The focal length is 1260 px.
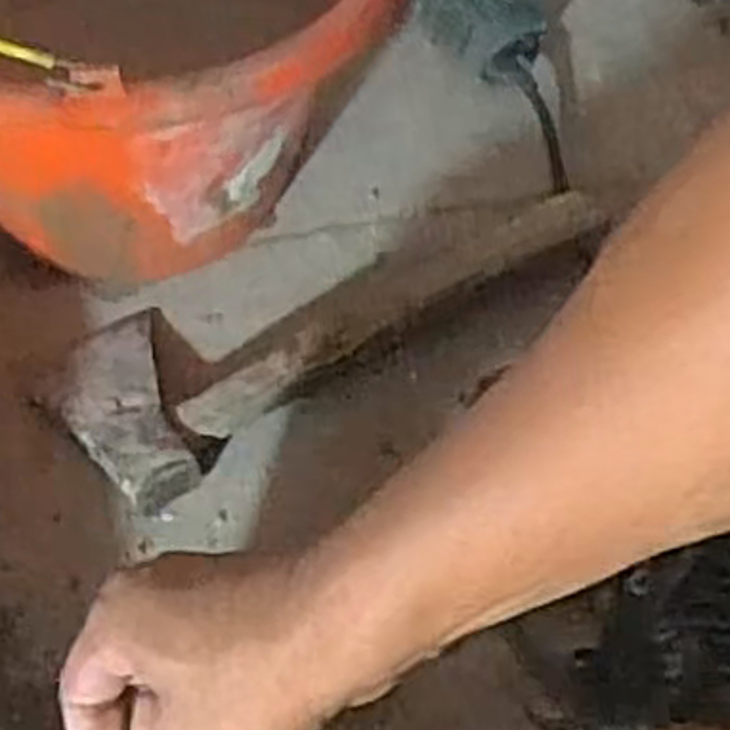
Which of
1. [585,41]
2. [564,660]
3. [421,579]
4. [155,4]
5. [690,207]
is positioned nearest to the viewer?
[690,207]

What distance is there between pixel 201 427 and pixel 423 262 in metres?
0.153

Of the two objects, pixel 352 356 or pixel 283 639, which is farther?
pixel 352 356

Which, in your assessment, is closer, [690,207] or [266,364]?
[690,207]

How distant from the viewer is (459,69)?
773 millimetres

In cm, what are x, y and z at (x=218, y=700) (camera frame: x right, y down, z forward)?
(-4.8, 11.0, 41.7)

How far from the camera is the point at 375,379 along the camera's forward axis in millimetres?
649

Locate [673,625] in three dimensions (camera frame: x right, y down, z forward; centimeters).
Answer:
(12.1, 10.2, 50.7)

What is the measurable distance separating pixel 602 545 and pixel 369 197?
39.0 centimetres

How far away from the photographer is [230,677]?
415mm

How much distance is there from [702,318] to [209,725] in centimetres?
21.2

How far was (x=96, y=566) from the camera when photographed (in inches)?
23.71

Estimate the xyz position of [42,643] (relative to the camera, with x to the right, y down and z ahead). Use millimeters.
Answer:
(-149, 128, 583)

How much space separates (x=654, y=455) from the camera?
0.351 metres

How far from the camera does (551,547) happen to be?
37.6 centimetres

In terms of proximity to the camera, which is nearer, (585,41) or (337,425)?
(337,425)

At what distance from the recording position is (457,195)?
2.416 feet

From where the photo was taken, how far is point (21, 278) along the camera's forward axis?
0.683 m

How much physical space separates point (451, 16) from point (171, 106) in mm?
320

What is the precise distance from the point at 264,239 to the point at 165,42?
5.38 inches

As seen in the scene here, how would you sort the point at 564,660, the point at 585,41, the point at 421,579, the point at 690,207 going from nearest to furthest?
1. the point at 690,207
2. the point at 421,579
3. the point at 564,660
4. the point at 585,41

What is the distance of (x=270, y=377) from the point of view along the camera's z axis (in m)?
0.638

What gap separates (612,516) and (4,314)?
16.27 inches
